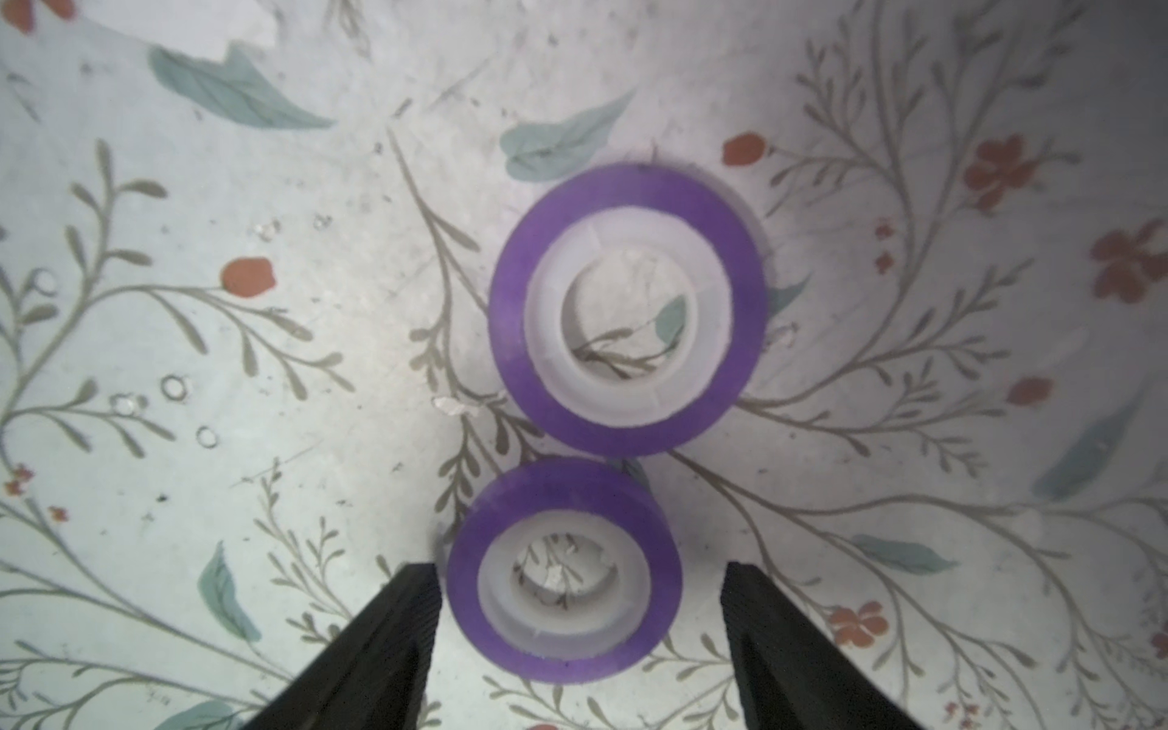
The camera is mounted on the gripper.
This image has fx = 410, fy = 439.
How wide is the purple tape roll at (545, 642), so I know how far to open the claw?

about 2.2in

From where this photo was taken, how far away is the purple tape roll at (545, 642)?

about 4.0in

